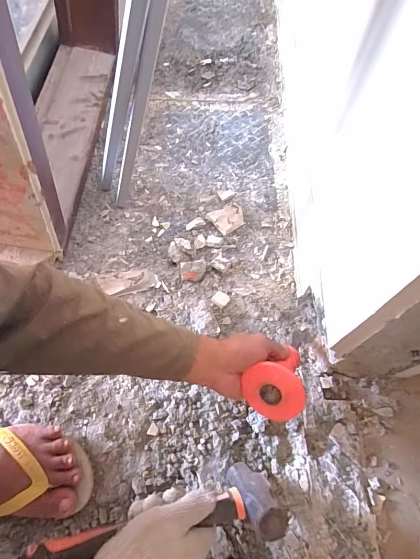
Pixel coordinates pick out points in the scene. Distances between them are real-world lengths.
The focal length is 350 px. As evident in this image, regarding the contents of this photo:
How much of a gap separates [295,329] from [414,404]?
0.662ft

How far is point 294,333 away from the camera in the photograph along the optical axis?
576 millimetres

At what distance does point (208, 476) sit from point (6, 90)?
51.3 centimetres

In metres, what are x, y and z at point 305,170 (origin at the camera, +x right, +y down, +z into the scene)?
(0.196, -0.229, 0.732)

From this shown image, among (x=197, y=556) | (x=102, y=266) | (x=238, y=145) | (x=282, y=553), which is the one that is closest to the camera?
(x=197, y=556)

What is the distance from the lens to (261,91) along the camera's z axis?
0.863 m

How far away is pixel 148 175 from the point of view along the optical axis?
0.731 meters

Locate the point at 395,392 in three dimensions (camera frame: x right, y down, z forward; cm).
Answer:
(28.3, 17.2, 55.5)

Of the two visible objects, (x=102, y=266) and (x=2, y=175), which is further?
(x=102, y=266)

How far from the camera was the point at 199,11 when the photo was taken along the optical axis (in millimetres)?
1043

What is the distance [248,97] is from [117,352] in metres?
0.742

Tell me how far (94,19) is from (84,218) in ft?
1.592

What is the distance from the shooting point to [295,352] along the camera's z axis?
1.645 feet

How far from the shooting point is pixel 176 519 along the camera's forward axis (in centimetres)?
36.7

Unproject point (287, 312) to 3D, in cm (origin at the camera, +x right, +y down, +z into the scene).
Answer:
(12.9, 5.4, 59.4)

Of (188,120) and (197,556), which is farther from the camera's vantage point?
(188,120)

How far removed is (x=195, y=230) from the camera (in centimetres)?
66.3

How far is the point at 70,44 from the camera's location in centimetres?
81.8

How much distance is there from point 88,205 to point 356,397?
589 mm

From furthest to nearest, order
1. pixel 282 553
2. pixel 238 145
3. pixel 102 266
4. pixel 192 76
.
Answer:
pixel 192 76, pixel 238 145, pixel 102 266, pixel 282 553

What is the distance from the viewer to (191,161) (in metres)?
0.753

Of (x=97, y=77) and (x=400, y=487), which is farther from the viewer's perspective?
(x=97, y=77)

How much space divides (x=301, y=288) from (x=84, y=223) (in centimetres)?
42.4
